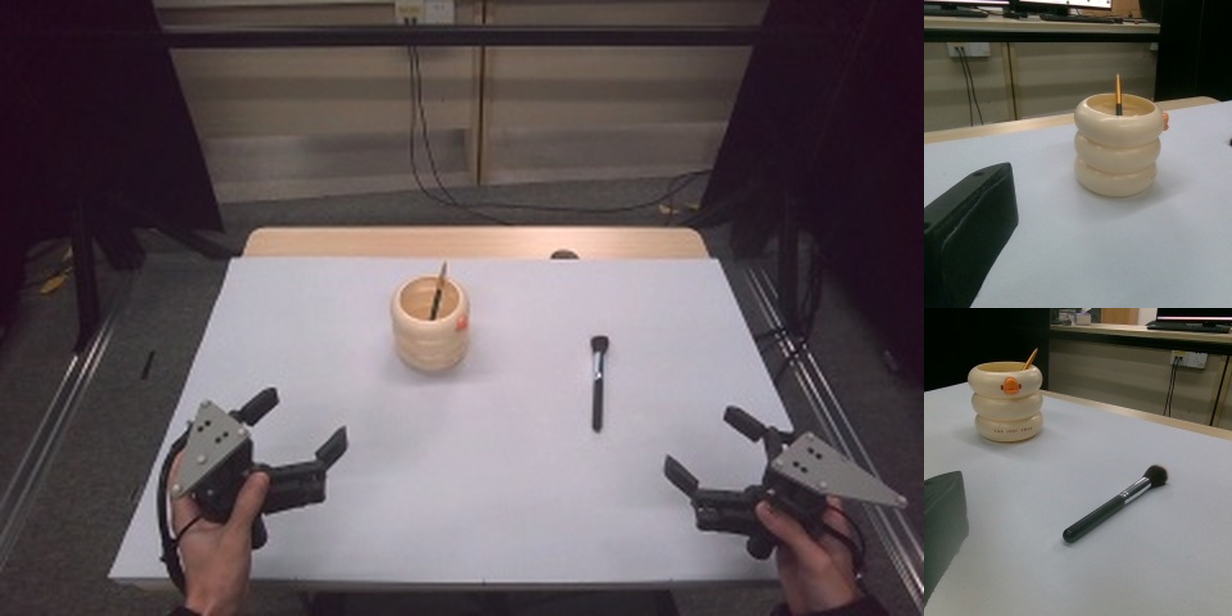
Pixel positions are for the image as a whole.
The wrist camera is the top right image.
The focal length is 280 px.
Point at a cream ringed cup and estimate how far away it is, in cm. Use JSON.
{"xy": [1118, 153], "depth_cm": 29.3}
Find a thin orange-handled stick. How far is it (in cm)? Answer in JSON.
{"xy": [1118, 94], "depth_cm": 34.1}
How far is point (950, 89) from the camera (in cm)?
129.8
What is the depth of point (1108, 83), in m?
1.81
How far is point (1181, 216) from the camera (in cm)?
30.5
